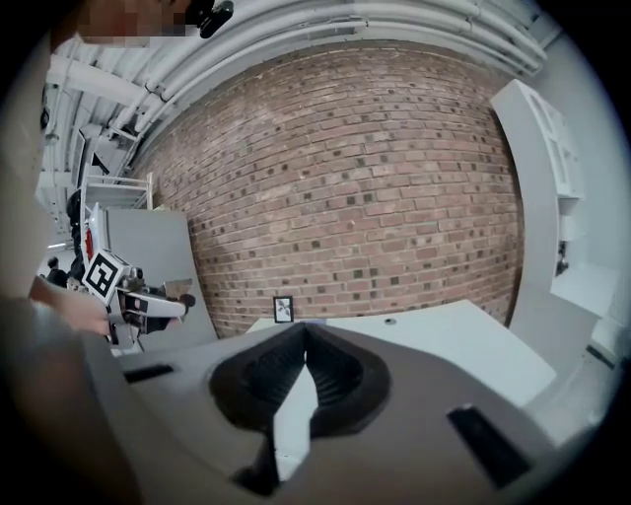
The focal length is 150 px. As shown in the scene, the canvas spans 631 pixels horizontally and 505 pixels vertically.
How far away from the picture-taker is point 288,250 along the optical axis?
2.478ft

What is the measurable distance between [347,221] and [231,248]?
0.669 m

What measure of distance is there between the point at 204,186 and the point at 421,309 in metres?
1.459

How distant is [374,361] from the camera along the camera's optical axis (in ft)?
0.204

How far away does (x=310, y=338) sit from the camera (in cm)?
9.9

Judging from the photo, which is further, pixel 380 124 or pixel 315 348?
pixel 380 124

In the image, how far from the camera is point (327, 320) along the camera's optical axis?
749 mm

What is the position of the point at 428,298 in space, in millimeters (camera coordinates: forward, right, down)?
(647, 616, 248)

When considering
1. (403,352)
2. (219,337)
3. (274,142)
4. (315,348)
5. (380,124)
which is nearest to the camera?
(403,352)

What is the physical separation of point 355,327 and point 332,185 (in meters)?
0.673

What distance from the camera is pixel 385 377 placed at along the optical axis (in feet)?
0.158

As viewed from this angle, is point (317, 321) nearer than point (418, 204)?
No

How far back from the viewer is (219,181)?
0.775m

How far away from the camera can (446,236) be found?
58.9 centimetres

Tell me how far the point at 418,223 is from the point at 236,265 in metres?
1.004

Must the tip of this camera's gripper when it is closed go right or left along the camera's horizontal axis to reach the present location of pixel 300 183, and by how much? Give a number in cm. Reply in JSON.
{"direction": "left", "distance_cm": 4.6}

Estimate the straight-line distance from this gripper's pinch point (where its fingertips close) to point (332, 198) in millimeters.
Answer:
651

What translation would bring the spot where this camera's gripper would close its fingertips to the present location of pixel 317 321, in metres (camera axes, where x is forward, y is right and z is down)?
(0.639, 0.044, 0.316)

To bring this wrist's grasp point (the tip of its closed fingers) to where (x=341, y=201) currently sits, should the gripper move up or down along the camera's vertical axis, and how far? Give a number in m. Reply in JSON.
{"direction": "up", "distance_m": 0.284}

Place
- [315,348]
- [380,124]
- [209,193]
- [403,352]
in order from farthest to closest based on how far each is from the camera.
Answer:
[209,193] → [380,124] → [315,348] → [403,352]

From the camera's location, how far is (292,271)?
76.9 centimetres

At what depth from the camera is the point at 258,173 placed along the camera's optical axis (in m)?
0.721

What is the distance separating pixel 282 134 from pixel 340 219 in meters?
0.549

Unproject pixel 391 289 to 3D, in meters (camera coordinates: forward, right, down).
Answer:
(0.682, 0.404, 0.191)

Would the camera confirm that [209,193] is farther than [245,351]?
Yes

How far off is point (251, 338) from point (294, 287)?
2.334 feet

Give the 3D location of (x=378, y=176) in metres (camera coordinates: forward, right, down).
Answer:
(0.616, 0.311, -0.349)
